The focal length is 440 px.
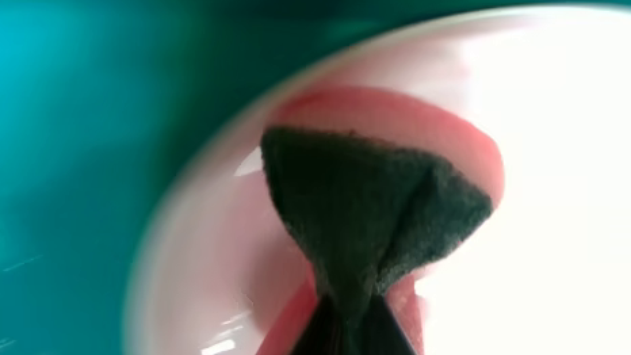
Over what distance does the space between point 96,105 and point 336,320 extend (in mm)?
79

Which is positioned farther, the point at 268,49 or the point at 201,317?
the point at 201,317

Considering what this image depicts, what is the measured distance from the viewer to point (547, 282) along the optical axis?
115 mm

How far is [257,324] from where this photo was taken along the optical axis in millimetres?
130

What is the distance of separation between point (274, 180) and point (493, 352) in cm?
8.1

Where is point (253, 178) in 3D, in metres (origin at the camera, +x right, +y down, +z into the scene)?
(-0.015, 0.000, 0.114)

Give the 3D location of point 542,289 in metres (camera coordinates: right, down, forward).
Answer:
(0.062, 0.031, 0.116)

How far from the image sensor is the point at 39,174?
122mm

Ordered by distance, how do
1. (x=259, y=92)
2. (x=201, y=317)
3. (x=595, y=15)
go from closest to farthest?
(x=595, y=15) < (x=259, y=92) < (x=201, y=317)

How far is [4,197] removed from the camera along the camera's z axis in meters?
0.126

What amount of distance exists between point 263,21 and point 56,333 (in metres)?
0.117

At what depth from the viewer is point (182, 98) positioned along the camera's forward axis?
0.108 m

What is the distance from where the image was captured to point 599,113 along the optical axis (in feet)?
0.310

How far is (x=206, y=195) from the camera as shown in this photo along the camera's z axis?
118 mm

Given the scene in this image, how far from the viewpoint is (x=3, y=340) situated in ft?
0.479

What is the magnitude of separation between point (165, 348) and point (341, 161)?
0.084 metres
